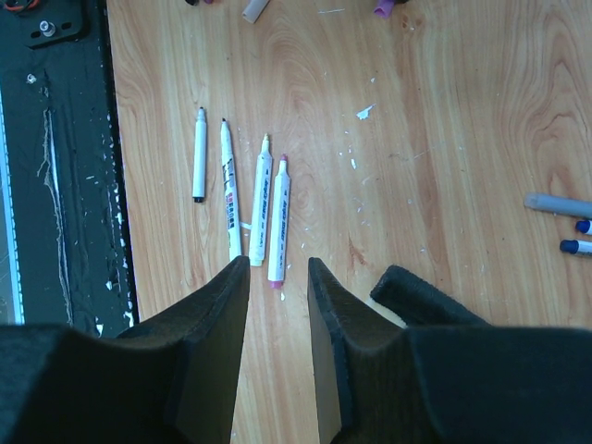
Question: how far is the blue-tipped marker seen at column 583, row 226 away from the gripper tips
Answer: 24.1 cm in a straight line.

Question: Side of the frosted marker seen at column 264, row 161 with respect to the end effector: left or right?
Answer: Left, I think.

Question: Estimate depth: the frosted marker seen at column 264, row 161.
Answer: Around 30.0 cm.

